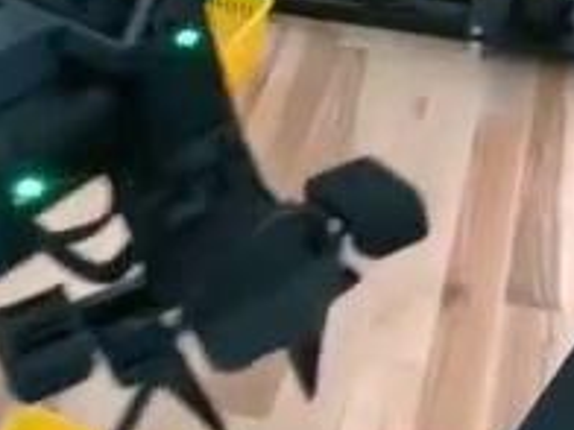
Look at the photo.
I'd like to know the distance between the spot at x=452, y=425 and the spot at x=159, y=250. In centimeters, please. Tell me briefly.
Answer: 27.0 cm
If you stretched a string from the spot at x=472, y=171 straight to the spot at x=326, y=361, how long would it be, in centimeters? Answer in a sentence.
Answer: The distance is about 20.6 cm.
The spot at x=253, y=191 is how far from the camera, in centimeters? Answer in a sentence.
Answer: It's about 39.1 cm away.
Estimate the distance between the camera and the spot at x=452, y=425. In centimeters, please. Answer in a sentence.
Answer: The depth is 58.2 cm.
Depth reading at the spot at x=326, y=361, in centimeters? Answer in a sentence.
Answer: It's about 62.3 cm away.
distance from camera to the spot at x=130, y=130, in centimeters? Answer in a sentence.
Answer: The depth is 36.5 cm.
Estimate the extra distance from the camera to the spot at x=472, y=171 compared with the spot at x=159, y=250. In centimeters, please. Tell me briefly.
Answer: Approximately 34.4 cm.
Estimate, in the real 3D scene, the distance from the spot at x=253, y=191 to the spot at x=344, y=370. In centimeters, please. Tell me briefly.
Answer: Straight line: 25.7 cm.
